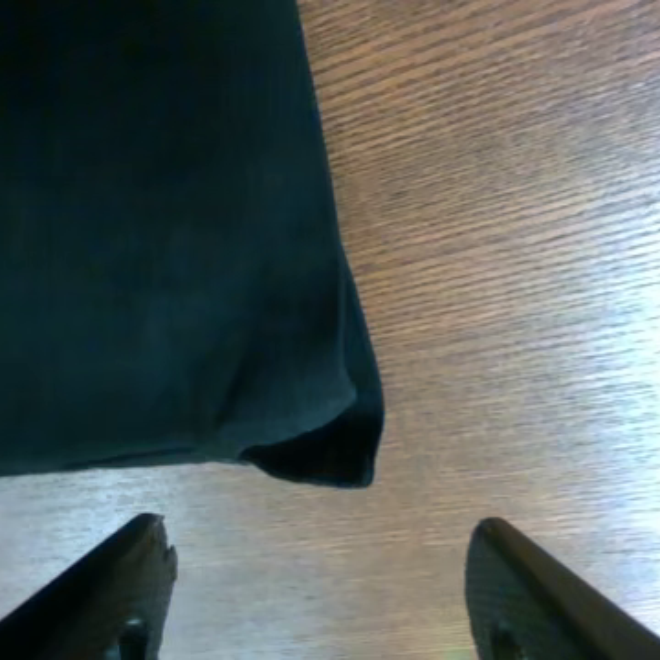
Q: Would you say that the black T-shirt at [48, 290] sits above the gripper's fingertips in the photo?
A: Yes.
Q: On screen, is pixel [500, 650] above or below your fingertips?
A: Pixel [500, 650] appears below the fingertips in the picture.
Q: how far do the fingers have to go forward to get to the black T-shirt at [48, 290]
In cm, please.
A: 10.4 cm.
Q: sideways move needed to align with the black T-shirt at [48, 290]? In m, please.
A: Approximately 0.086 m to the left.
